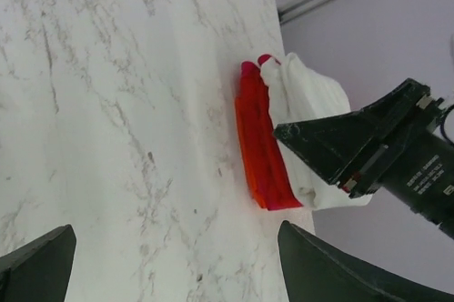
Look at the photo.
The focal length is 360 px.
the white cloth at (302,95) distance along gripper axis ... 12.7 in
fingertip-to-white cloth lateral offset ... 6.7 in to the right
